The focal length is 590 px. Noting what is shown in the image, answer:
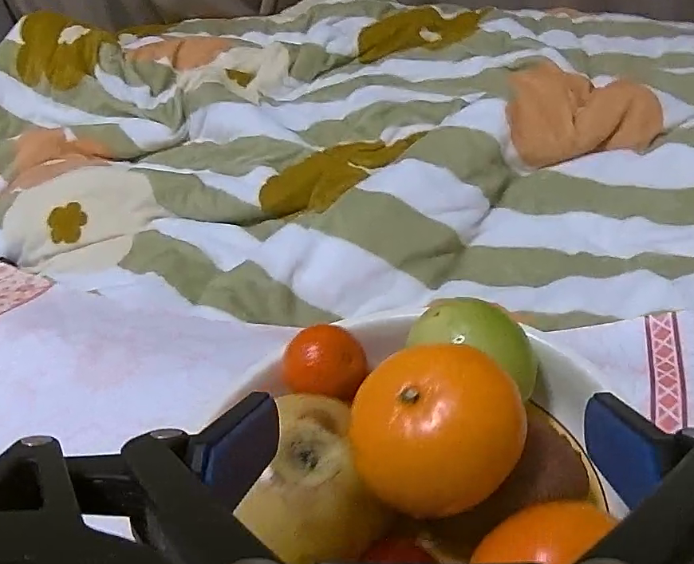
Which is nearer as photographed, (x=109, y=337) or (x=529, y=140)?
(x=109, y=337)

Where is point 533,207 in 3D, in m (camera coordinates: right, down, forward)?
(0.213, -0.085, 0.658)

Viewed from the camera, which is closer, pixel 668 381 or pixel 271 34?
pixel 668 381

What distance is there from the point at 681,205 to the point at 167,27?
1.215 metres

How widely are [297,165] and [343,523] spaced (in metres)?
0.617

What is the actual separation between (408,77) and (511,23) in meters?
0.240

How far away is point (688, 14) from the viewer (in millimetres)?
1038

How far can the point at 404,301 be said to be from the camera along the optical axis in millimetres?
582

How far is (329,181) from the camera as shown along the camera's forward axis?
0.704 meters

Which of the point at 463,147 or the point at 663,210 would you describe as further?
the point at 463,147

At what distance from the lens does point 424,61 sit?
3.086 ft

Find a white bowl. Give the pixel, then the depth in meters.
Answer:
(557, 357), 0.244 meters

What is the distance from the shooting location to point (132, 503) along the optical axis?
0.088m

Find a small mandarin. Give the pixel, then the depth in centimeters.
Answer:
(325,360), 25.2 centimeters

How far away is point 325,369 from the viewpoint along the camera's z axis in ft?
0.821

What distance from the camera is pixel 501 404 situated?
0.583 ft

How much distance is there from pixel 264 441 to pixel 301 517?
0.253 ft

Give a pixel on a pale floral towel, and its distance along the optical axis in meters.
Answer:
(100, 352), 0.355 meters

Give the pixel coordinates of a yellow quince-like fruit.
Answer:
(307, 487)

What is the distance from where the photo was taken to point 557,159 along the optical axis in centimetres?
69.4

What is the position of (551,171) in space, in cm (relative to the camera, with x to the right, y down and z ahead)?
(24.7, -13.4, 68.6)

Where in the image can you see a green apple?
(483,332)
